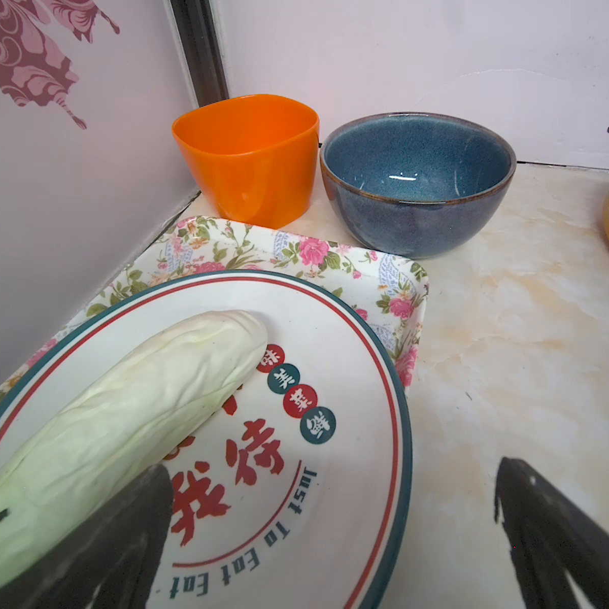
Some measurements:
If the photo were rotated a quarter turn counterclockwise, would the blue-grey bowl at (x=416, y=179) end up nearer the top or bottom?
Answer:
top
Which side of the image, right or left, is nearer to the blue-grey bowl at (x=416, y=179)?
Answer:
right
